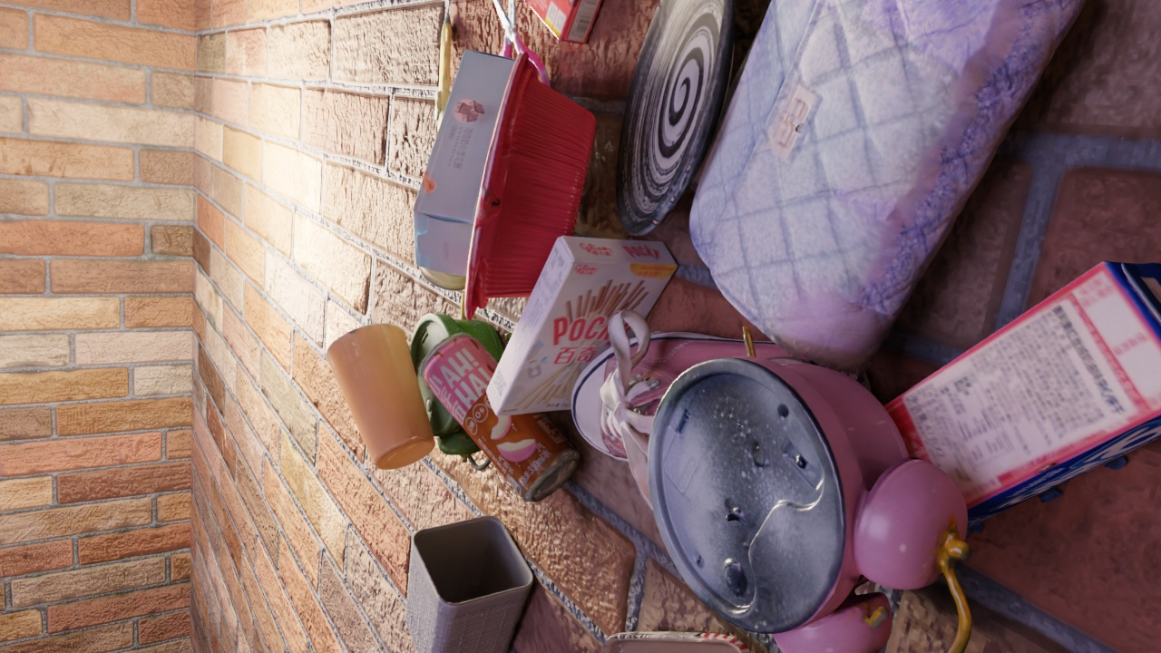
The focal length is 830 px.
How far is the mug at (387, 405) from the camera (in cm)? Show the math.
Edge pixels: (357, 328), (416, 462)
Physical size ~ 13.8 cm
Apparent size = sqrt((416 - 357)**2 + (462 - 328)**2) = 146 px
Distance = focal length * physical size / apparent size = 830 * 13.8 / 146 = 78.5 cm
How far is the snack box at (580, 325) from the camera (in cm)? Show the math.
Edge pixels: (493, 410), (667, 249)
Physical size ~ 16.8 cm
Apparent size = sqrt((667 - 493)**2 + (410 - 249)**2) = 237 px
Distance = focal length * physical size / apparent size = 830 * 16.8 / 237 = 58.8 cm
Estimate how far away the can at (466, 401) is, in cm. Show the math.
Edge pixels: (436, 346), (560, 487)
Physical size ~ 15.3 cm
Apparent size = sqrt((560 - 436)**2 + (487 - 346)**2) = 188 px
Distance = focal length * physical size / apparent size = 830 * 15.3 / 188 = 67.5 cm
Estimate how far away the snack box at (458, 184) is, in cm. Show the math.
Edge pixels: (486, 53), (432, 282)
Physical size ~ 18.7 cm
Apparent size = sqrt((486 - 432)**2 + (282 - 53)**2) = 235 px
Distance = focal length * physical size / apparent size = 830 * 18.7 / 235 = 66.0 cm
